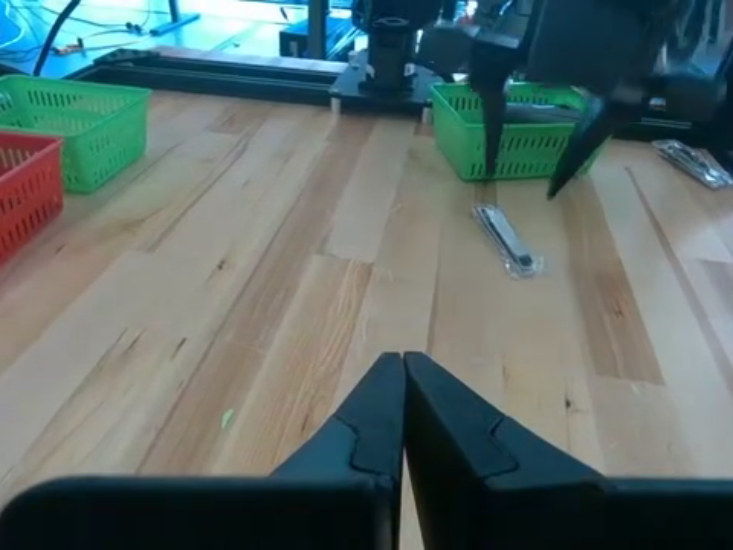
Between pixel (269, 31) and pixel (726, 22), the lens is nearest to pixel (726, 22).
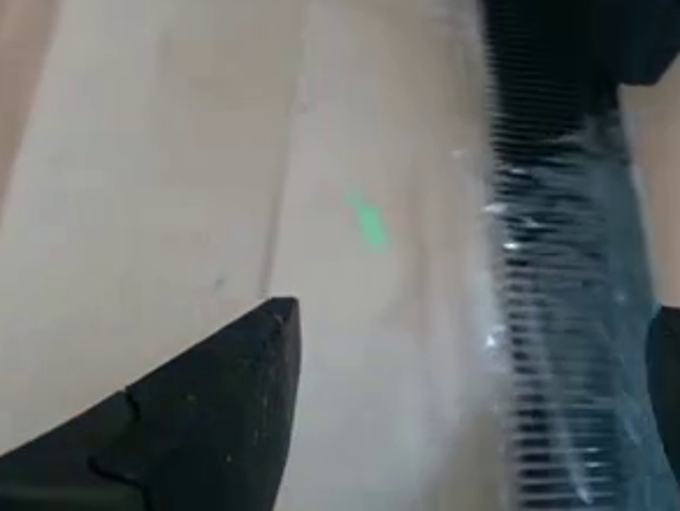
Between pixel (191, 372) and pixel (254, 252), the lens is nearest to pixel (191, 372).
